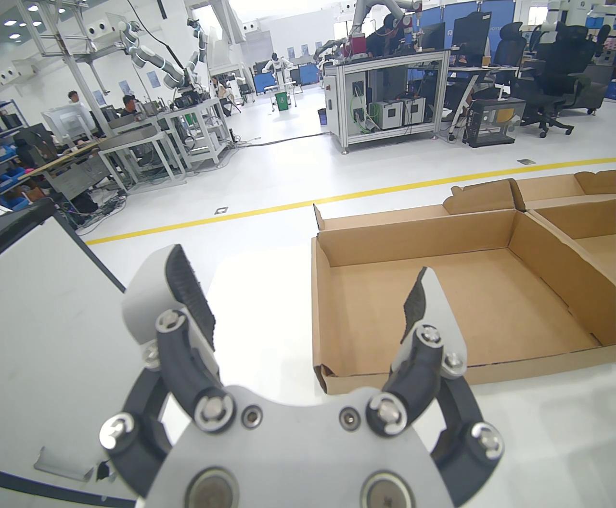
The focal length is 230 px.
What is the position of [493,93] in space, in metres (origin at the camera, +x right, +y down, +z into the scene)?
(2.219, -1.880, 2.433)

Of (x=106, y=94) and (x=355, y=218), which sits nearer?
(x=355, y=218)

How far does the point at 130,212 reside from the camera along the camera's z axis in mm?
2742

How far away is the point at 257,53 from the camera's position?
533.8 centimetres

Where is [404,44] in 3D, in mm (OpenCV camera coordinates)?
(1205, -2465, 2502)

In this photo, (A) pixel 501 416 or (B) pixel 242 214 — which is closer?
(A) pixel 501 416

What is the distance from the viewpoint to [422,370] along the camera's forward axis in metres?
0.071

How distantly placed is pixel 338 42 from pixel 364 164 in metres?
2.240

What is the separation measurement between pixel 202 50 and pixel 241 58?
2698 millimetres

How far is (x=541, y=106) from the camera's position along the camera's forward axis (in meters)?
2.447

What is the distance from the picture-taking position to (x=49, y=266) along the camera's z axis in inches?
14.62

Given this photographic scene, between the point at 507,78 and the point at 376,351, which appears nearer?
the point at 376,351

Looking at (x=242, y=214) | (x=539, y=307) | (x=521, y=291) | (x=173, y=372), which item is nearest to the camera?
(x=173, y=372)

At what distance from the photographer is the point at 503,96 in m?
2.465

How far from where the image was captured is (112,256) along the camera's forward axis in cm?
204.0

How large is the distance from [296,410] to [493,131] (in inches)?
140.42

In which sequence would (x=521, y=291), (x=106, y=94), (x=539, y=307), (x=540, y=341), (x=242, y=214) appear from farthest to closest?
(x=106, y=94) > (x=242, y=214) > (x=521, y=291) > (x=539, y=307) > (x=540, y=341)

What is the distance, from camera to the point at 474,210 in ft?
1.438

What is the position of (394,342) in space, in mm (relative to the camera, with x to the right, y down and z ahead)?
(114, 103, 273)

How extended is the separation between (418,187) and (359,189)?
0.512 m

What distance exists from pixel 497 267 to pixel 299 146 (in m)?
3.484

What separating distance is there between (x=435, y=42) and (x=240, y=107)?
4.824 metres

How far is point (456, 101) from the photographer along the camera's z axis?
2683mm
